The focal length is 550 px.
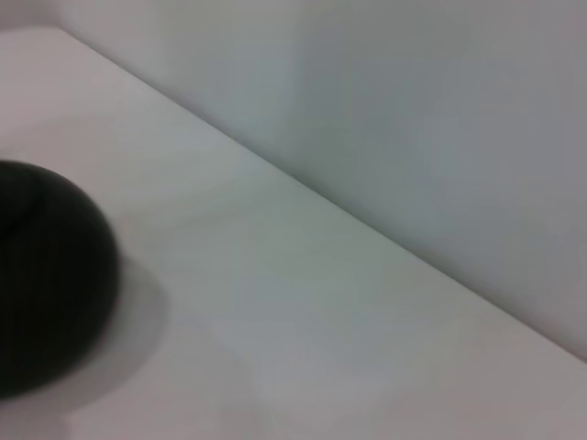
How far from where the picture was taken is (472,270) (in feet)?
1.18

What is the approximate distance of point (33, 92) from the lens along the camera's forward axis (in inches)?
21.29

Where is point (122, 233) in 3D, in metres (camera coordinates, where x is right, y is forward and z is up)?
(-0.120, 0.376, -0.008)

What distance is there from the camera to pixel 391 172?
37.3 cm

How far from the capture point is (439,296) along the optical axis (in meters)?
0.34

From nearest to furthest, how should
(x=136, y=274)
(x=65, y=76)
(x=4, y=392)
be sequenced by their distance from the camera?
1. (x=4, y=392)
2. (x=136, y=274)
3. (x=65, y=76)

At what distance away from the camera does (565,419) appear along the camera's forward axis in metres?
0.28

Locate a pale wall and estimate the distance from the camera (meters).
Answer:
[413, 110], 0.336 meters

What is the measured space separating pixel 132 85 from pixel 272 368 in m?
0.38

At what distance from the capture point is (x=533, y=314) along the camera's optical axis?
339 millimetres

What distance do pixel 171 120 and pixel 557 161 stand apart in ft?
1.12

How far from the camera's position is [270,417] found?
10.67 inches

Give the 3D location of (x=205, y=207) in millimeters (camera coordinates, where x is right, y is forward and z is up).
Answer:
(-69, 405, 10)

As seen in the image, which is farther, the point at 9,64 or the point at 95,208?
the point at 9,64

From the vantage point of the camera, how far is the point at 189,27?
47.8cm

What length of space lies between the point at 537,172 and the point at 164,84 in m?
0.38

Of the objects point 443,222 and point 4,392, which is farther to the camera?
point 443,222

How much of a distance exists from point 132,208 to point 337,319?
0.17m
